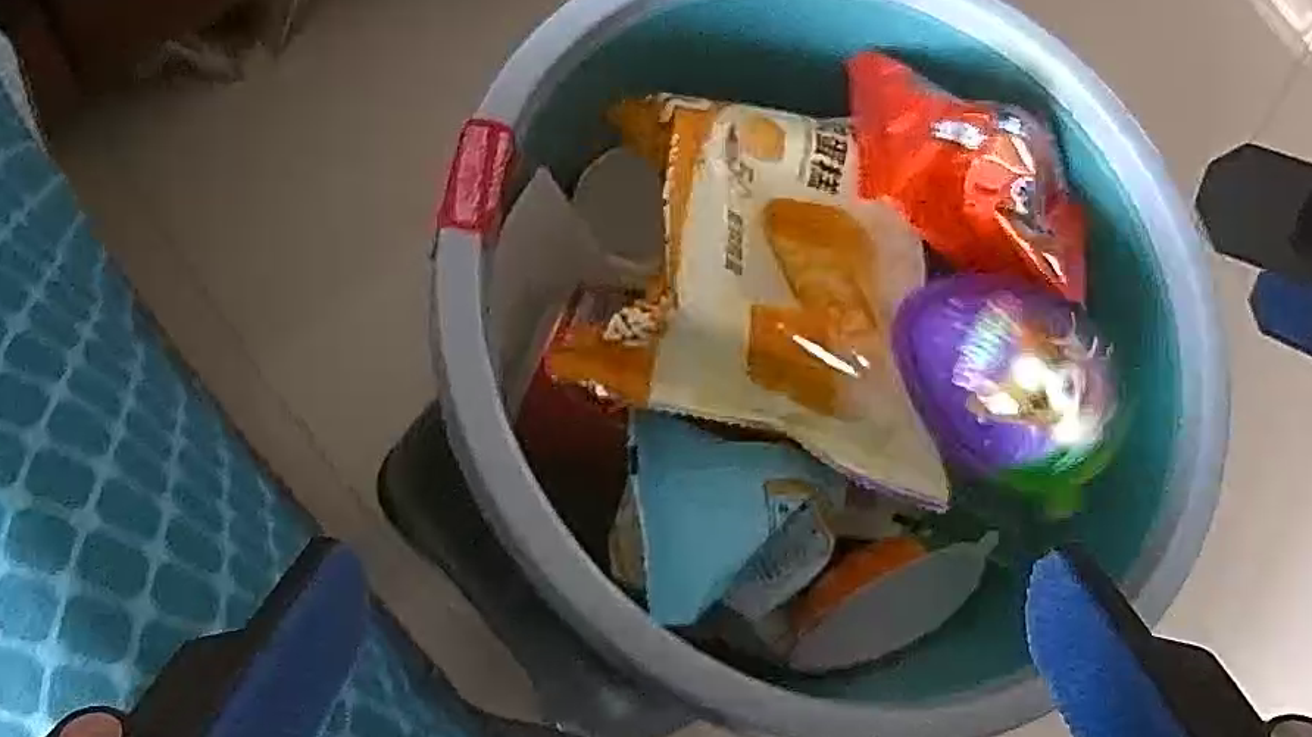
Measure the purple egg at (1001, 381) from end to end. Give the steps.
Actual size: about 5.6 cm
Opposite edges: (968, 483), (1034, 285)
Size in the image = sqrt((1034 - 968)^2 + (483 - 285)^2) = 209 px
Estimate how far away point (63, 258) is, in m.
0.150
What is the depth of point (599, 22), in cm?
22.4
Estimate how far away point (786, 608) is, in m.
0.239
